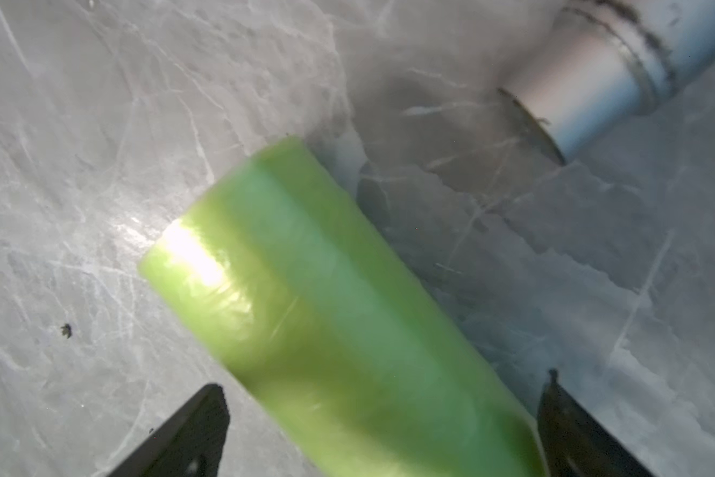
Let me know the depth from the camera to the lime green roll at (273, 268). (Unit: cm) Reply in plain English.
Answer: That's 7.6 centimetres.
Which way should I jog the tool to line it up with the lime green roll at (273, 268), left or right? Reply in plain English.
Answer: From what I can see, left.
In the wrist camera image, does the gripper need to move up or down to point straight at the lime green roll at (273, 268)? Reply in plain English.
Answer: Up in the wrist-cam view.
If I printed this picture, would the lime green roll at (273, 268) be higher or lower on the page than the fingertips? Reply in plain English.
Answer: In the picture, the lime green roll at (273, 268) appears higher than the fingertips.
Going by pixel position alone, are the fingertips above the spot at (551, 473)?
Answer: Yes.
